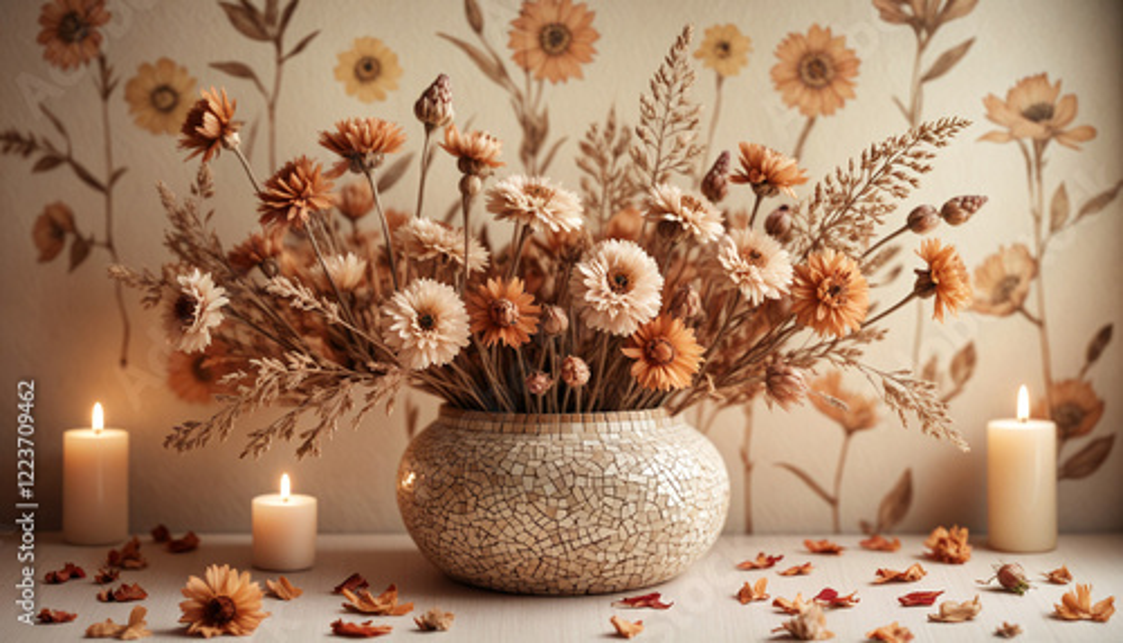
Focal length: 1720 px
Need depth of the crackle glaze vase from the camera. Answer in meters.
roughly 1.10 meters
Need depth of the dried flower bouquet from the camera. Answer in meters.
roughly 1.23 meters
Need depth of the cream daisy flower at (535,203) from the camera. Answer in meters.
roughly 1.10 meters
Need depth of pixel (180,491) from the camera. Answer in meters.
roughly 1.31 meters
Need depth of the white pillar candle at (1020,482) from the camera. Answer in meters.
roughly 1.25 meters
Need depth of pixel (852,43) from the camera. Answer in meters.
roughly 1.30 meters
